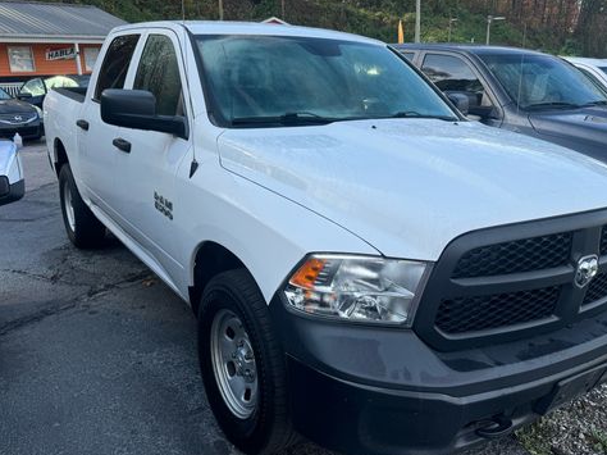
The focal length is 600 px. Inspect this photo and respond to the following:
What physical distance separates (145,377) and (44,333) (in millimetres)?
991

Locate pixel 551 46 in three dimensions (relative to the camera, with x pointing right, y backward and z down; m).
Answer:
(25.74, -61.75, -18.75)

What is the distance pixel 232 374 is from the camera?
9.08 feet

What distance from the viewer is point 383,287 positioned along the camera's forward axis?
6.67 ft

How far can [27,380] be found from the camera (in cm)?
341

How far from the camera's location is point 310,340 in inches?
80.3

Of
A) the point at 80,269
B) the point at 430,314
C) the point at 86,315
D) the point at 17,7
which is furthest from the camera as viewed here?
the point at 17,7

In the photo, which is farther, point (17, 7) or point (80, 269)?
point (17, 7)

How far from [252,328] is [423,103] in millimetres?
2017

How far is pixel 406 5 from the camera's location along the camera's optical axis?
5509 centimetres

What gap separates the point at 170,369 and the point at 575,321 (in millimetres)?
2244

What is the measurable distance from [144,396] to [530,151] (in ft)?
7.67

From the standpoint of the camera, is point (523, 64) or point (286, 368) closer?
point (286, 368)

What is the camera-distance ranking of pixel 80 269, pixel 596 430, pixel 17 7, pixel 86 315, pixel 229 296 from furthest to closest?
1. pixel 17 7
2. pixel 80 269
3. pixel 86 315
4. pixel 596 430
5. pixel 229 296

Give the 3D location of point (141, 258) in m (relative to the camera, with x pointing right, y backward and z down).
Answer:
(-1.05, -3.95, 0.20)

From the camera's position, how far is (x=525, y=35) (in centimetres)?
6004

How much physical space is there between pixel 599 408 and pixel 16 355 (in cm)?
338

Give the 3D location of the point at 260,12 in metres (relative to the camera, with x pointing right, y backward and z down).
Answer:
(-3.21, -45.78, -16.23)

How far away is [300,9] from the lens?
48.0m

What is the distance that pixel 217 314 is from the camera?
2704mm

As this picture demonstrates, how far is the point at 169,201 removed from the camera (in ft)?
10.4

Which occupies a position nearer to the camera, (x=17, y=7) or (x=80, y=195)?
(x=80, y=195)

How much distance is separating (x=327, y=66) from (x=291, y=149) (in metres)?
1.12
